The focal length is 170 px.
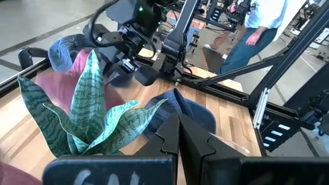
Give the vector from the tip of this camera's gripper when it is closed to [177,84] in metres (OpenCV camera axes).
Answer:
(0.036, -0.057, 0.552)

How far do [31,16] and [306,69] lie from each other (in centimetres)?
589.2

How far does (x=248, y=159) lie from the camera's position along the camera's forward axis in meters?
0.037

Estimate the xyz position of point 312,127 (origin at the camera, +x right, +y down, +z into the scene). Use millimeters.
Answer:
(607, 140, 683)

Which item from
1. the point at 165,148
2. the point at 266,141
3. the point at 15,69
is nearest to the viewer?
the point at 165,148

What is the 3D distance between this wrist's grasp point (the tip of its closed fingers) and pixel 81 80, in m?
0.192

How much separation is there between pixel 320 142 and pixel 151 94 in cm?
265.1

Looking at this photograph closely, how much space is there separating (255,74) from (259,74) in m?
0.157

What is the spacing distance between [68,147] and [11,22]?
3029 mm

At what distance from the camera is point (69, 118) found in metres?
0.217

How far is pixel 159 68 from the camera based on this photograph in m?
0.654

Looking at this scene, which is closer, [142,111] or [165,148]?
[165,148]

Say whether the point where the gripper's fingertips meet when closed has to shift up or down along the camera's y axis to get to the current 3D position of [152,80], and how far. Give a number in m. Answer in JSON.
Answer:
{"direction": "up", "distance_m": 0.050}

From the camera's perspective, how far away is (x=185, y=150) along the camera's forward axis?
0.084 m

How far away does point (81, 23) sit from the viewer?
111.41 inches

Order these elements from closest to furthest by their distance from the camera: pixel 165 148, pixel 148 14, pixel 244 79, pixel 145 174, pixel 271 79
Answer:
pixel 145 174, pixel 165 148, pixel 148 14, pixel 271 79, pixel 244 79

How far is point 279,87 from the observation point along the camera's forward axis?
306.0 centimetres

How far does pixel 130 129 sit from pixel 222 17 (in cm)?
185.1

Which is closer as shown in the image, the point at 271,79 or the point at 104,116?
the point at 104,116

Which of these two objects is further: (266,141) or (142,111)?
(266,141)

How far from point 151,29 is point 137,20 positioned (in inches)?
2.16

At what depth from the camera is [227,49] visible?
3554 mm

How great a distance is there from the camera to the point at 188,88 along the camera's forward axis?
66.7 centimetres

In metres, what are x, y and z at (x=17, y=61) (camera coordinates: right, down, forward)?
(-1.557, -0.338, 1.737)

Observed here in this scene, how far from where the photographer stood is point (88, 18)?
3.050 metres

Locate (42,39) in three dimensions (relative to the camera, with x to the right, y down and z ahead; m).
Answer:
(-1.622, -0.711, 2.162)

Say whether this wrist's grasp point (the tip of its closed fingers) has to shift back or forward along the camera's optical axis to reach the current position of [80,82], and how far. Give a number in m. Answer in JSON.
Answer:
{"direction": "forward", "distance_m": 0.131}
